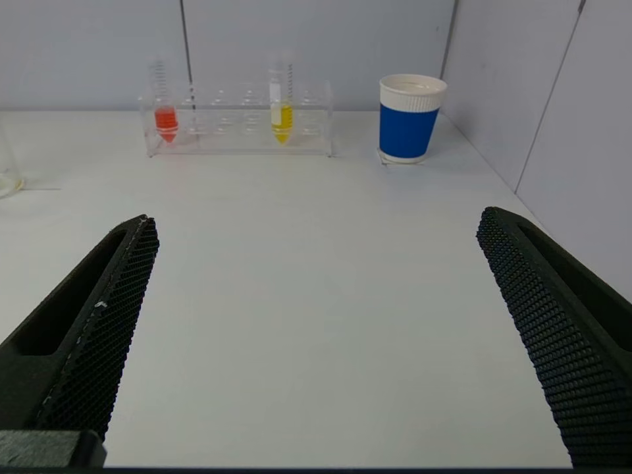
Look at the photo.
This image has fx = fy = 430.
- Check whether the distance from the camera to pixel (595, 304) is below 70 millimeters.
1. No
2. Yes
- 1
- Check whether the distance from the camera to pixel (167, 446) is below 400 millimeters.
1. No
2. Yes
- 2
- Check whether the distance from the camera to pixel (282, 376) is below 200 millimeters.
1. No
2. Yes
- 1
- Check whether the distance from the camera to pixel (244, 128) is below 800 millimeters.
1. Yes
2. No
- 1
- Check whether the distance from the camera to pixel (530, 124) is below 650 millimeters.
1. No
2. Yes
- 2
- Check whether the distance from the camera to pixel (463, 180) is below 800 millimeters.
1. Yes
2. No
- 1
